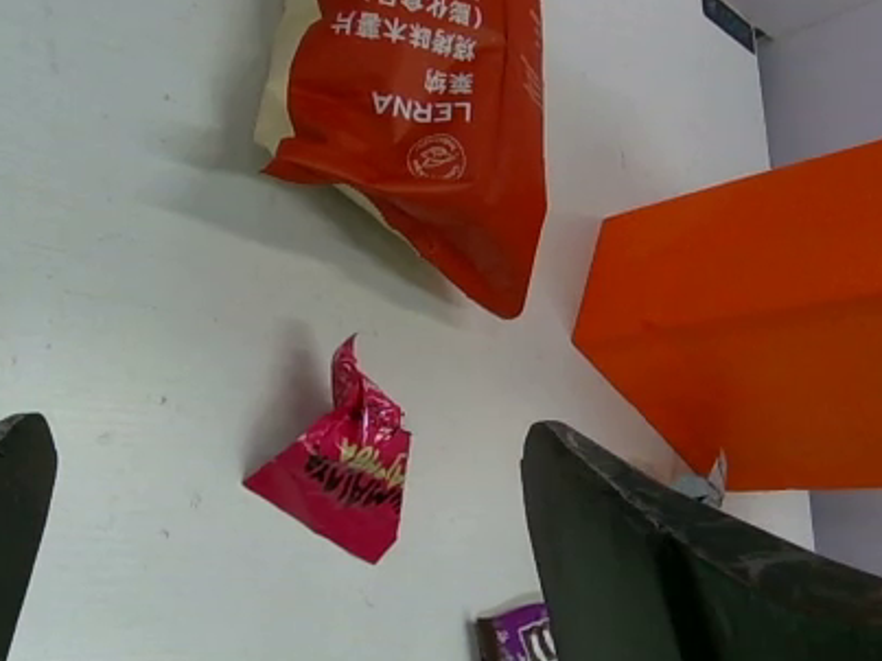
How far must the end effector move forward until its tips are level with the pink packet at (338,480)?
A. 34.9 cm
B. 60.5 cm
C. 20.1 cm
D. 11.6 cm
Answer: D. 11.6 cm
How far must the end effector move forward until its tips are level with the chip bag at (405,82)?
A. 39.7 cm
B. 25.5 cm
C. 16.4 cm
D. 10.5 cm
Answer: B. 25.5 cm
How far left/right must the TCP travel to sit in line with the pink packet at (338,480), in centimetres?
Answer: 1.5 cm to the right.
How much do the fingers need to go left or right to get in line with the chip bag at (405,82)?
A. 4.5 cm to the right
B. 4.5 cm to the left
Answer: A. 4.5 cm to the right
